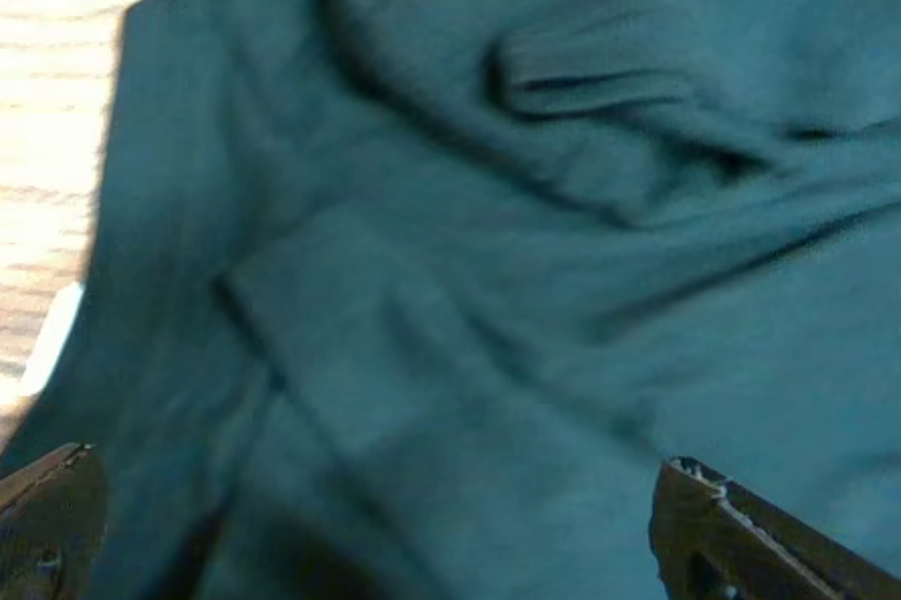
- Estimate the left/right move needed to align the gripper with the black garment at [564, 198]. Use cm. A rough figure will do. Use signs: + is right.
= 5
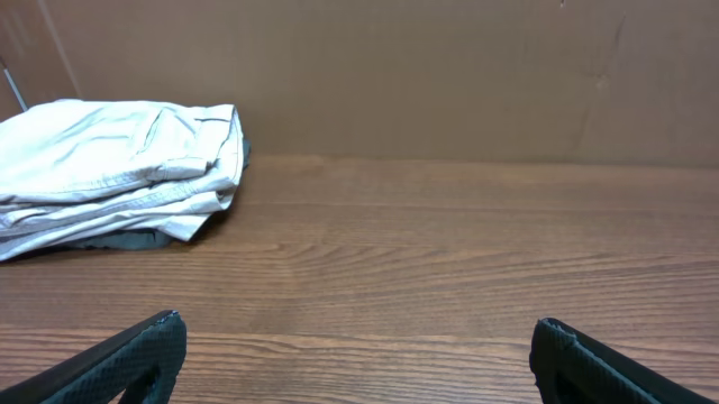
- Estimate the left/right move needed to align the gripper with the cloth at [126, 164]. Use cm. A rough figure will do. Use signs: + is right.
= -25
